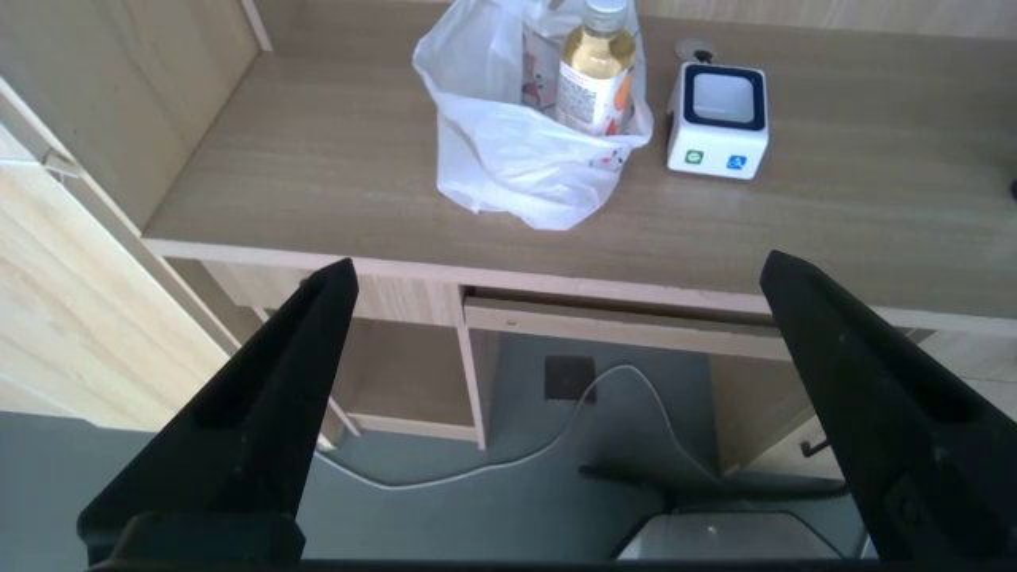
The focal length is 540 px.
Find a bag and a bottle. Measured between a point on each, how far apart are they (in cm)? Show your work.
Bag: pixel (525, 167), depth ≈ 48.0 cm
Bottle: pixel (598, 50), depth ≈ 45.7 cm
Difference in the image plane ≈ 11.5 cm
Depth difference = 48.0 - 45.7 = 2.3 cm
Total distance = sqrt(difference in the image plane^2 + depth difference^2) = sqrt(11.5^2 + 2.3^2) = 11.7 cm
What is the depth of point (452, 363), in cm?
108.1
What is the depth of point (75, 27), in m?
0.431
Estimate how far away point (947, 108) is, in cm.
63.5
